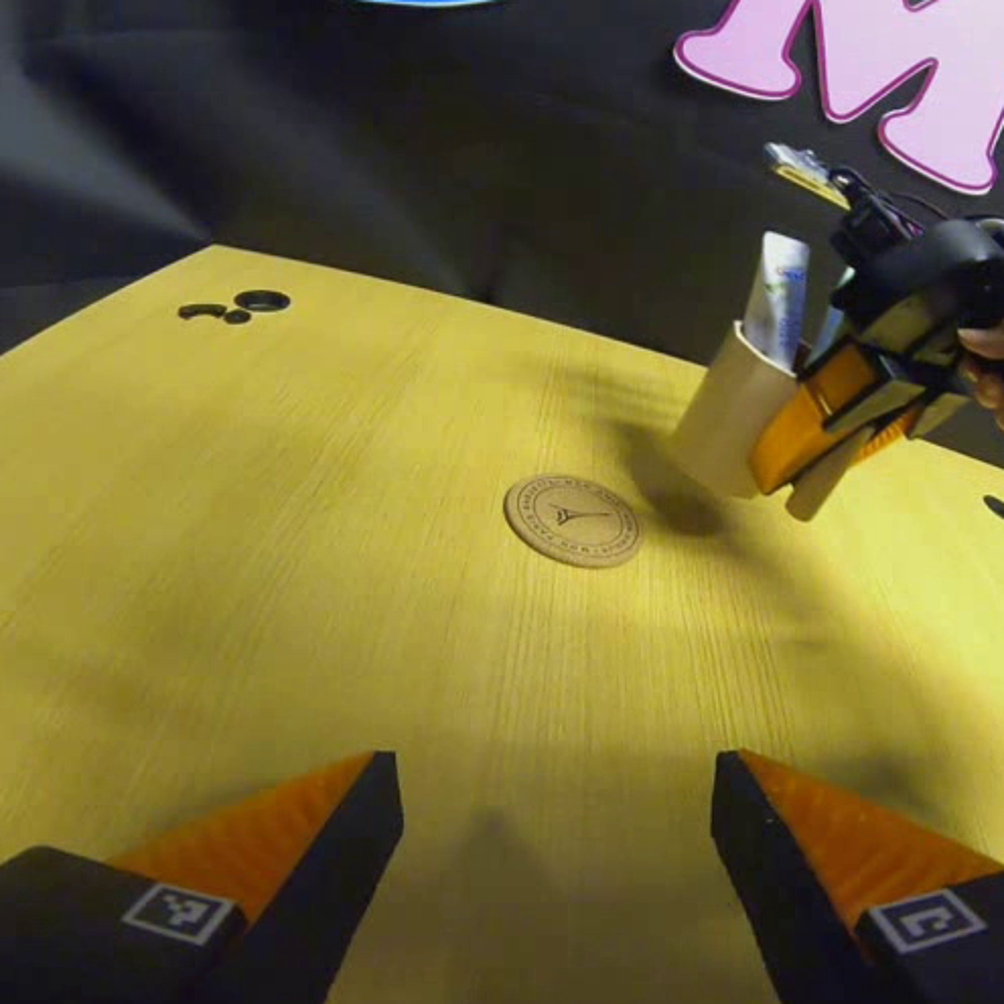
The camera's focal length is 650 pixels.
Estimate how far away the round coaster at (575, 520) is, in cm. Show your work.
True size ≈ 8.5 cm
Edges: (503, 501), (640, 540)
Apparent size = sqrt((640 - 503)^2 + (540 - 501)^2) = 142 px
Depth = focal length * true size / apparent size = 650 * 8.5 / 142 = 38.9 cm
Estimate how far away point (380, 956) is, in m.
0.146
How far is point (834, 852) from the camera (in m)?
0.098
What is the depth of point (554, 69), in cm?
44.4
